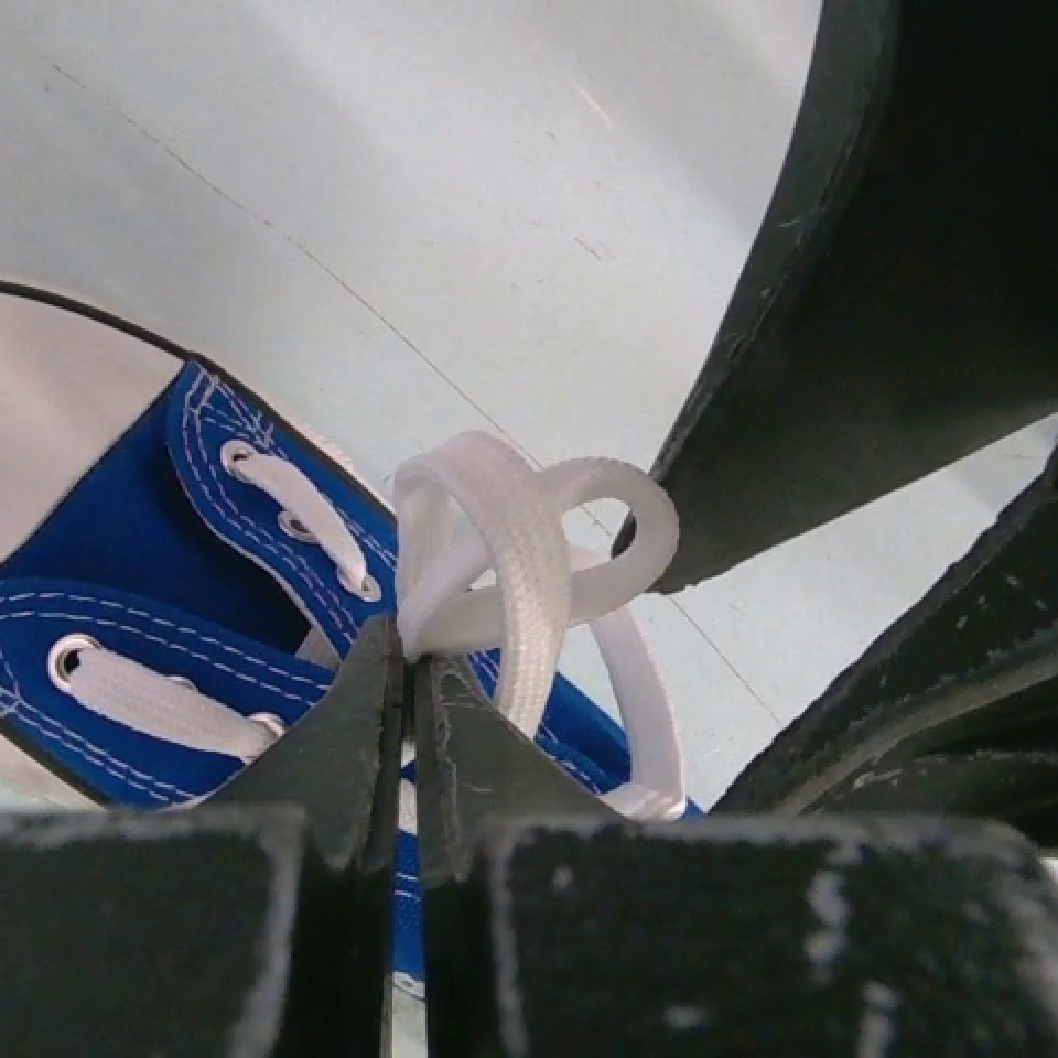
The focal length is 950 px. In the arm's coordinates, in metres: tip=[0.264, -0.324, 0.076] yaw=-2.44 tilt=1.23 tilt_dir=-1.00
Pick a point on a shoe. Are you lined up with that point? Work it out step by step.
Shoe: at (100, 556)
Spot straight below the gripper: (412, 643)
Offset right in the image ≈ -0.048 m
Offset up in the image ≈ 0.017 m
Image right, in the arm's axes = (cos(yaw), sin(yaw)) = (cos(-2.44), sin(-2.44)) = (-0.764, -0.645)
Image up, in the arm's axes = (-sin(yaw), cos(yaw)) = (0.645, -0.764)
Move = offset right × image right + offset up × image up = -0.048 × (-0.764, -0.645) + 0.017 × (0.645, -0.764) = (0.048, 0.018) m
New position = tip + move = (0.264, -0.324) + (0.048, 0.018) = (0.312, -0.306) m
Length of the move = √(0.048² + 0.018²) = 0.051 m
Lined up (within 0.02 m)? 0.051 ≥ 0.02, so no
